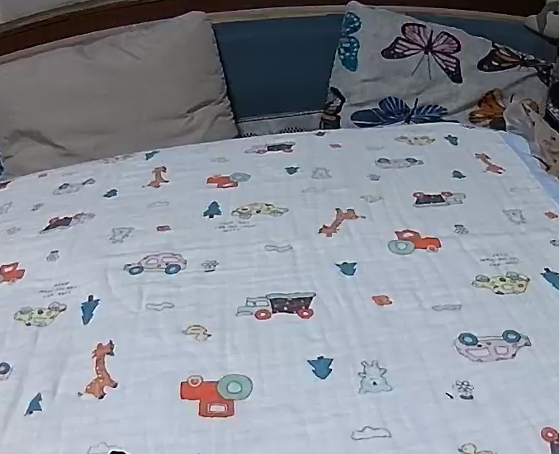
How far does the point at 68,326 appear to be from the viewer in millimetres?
365

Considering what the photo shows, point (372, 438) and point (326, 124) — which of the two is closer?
point (372, 438)

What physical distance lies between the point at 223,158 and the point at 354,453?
0.41 m

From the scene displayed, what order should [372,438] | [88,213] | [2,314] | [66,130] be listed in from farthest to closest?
[66,130] > [88,213] > [2,314] > [372,438]

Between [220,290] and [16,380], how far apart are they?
0.17m

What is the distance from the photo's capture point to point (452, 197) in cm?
48.7

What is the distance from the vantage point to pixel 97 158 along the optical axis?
113.4 centimetres

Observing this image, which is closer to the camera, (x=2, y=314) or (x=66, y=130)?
(x=2, y=314)

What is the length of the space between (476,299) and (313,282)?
0.12 metres

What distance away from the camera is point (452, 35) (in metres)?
1.22

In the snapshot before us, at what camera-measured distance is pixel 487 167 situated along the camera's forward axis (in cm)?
54.5

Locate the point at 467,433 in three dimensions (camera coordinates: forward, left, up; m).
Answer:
(0.256, -0.106, -0.115)

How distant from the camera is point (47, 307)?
38.8 centimetres

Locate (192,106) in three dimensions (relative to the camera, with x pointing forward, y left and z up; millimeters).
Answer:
(1190, 210, 293)

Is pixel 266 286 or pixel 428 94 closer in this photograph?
pixel 266 286

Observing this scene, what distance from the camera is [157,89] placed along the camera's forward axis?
3.779 ft

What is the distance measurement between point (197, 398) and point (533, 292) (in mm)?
261

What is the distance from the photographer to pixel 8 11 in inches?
68.58

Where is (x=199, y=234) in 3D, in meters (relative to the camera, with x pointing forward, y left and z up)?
(0.456, 0.072, -0.005)

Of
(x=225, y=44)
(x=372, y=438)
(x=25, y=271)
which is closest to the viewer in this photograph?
(x=372, y=438)

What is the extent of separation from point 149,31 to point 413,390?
3.719 ft

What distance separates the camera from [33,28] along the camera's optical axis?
143.1 centimetres

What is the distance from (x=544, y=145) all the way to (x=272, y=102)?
0.70 m
